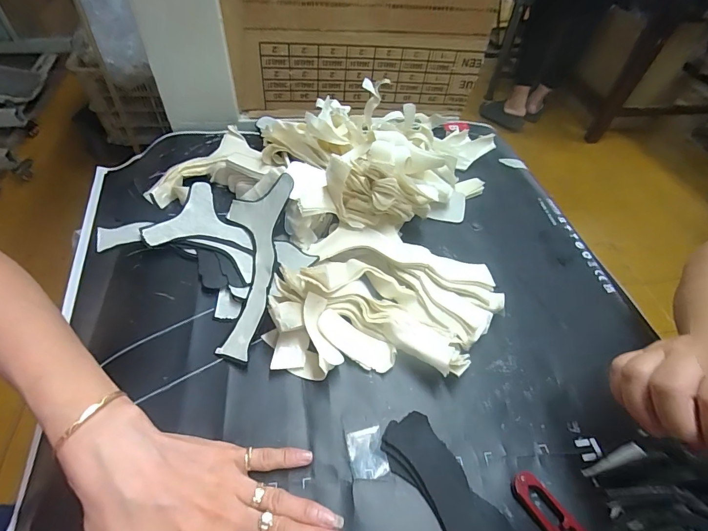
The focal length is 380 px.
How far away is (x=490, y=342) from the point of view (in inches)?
14.16

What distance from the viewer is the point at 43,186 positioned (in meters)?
1.564

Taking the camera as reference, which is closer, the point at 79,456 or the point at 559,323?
the point at 79,456

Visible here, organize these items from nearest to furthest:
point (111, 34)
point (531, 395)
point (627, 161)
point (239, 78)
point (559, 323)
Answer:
point (531, 395) < point (559, 323) < point (239, 78) < point (111, 34) < point (627, 161)

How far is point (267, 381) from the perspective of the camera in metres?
0.329

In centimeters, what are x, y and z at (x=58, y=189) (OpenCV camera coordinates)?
(-122.3, -31.5, 157.9)

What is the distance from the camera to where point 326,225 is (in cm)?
42.2

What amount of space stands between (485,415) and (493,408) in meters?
0.011

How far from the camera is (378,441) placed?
0.298 meters

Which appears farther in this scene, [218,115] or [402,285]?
[218,115]

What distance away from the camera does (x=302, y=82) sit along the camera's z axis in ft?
1.832

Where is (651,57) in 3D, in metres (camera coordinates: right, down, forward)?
(1.197, -0.839, 1.534)

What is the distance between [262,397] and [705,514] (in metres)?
0.274

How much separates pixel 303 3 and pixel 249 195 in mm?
265

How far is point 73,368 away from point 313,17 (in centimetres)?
47.6

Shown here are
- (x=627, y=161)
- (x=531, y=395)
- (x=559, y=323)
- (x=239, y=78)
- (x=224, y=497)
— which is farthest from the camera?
(x=627, y=161)

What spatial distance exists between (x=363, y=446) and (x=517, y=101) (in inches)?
72.53

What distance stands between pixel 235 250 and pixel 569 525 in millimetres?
365

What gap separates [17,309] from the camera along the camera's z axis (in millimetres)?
278

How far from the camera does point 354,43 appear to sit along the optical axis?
523 mm

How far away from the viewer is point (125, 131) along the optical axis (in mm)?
1323

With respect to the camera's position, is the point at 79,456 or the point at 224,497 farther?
the point at 224,497

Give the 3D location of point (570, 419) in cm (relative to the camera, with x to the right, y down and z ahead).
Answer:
(18.3, 13.0, 32.2)
